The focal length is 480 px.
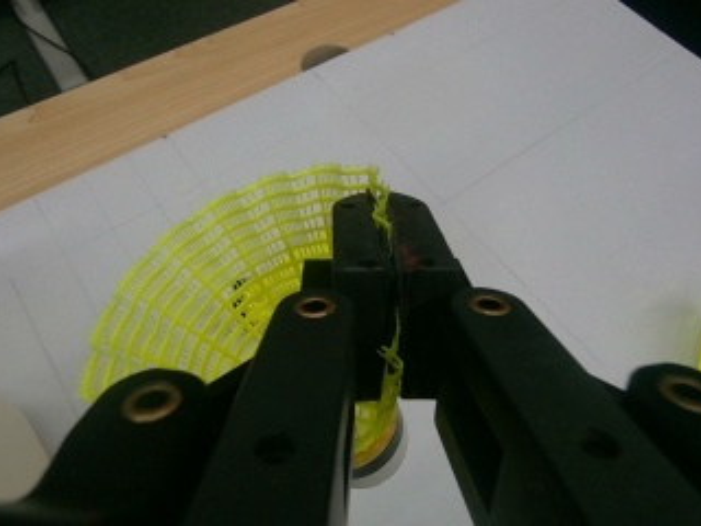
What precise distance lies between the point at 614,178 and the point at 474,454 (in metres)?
0.320

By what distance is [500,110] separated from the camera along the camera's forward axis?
0.356m

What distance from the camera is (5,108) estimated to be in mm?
1164

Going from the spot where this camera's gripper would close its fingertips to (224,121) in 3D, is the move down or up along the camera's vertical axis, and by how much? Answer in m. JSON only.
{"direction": "up", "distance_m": 0.095}

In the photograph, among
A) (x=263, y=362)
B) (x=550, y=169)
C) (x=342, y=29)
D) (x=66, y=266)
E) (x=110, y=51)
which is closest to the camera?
(x=263, y=362)

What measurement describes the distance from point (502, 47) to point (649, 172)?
152mm

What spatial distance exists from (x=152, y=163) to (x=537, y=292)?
0.851ft

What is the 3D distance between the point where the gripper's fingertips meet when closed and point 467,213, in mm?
216

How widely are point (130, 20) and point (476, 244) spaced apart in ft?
4.717

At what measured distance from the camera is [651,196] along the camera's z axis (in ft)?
1.069

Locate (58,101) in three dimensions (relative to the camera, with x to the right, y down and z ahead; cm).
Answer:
(-22.1, -12.2, 35.7)

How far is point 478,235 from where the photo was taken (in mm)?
302

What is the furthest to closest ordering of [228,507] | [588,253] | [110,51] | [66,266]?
1. [110,51]
2. [588,253]
3. [66,266]
4. [228,507]

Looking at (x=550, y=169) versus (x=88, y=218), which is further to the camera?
(x=550, y=169)

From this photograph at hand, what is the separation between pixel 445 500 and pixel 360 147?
8.78 inches

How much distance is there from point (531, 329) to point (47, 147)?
371 millimetres

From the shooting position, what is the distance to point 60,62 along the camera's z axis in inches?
48.14

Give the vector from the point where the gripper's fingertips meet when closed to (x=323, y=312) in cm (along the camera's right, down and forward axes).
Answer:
(-0.9, 1.2, -3.1)

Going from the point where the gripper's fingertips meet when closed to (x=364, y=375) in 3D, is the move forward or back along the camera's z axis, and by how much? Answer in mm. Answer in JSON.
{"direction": "back", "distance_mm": 21}

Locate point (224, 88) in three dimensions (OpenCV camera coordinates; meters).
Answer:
(-0.099, -0.137, 0.373)

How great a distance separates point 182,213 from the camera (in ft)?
0.975

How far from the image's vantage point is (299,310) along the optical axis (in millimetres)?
79

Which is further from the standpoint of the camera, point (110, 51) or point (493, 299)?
point (110, 51)

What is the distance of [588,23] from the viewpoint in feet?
1.346

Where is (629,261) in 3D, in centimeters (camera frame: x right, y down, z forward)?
(17.7, -0.1, 30.0)

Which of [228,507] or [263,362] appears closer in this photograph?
[228,507]

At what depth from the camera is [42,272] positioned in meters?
0.273
